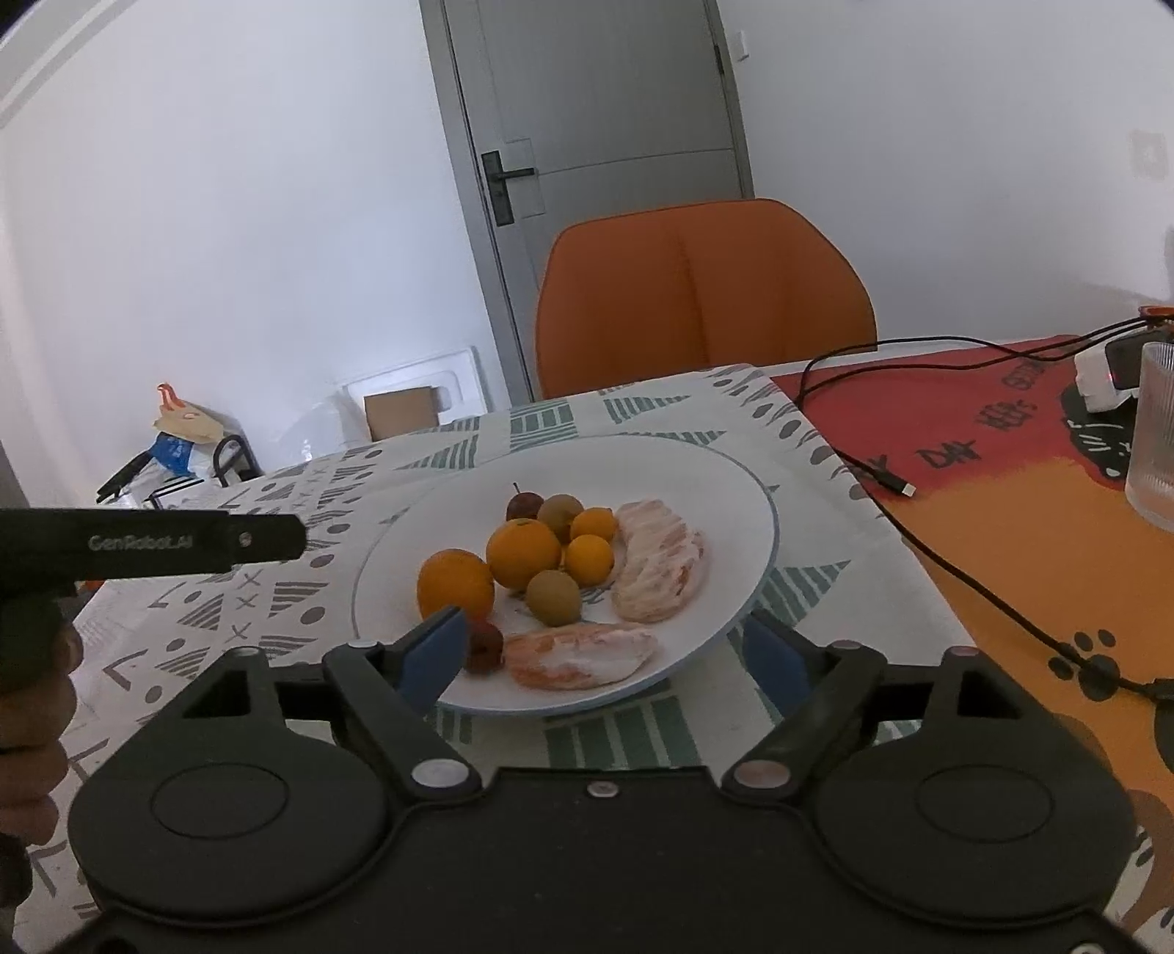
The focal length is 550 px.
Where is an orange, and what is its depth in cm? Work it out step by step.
Position in the image: (523, 548)
Edges: (491, 571), (552, 531)
Size in pixels = √((552 − 491)² + (571 − 531)²) = 73 px
True size ≈ 3.8 cm
Depth = focal length × true size / size in pixels = 550 × 3.8 / 73 = 28.6 cm
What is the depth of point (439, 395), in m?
1.72
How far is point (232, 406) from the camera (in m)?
1.66
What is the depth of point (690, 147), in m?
1.45
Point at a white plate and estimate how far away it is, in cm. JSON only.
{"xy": [719, 498], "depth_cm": 28.0}
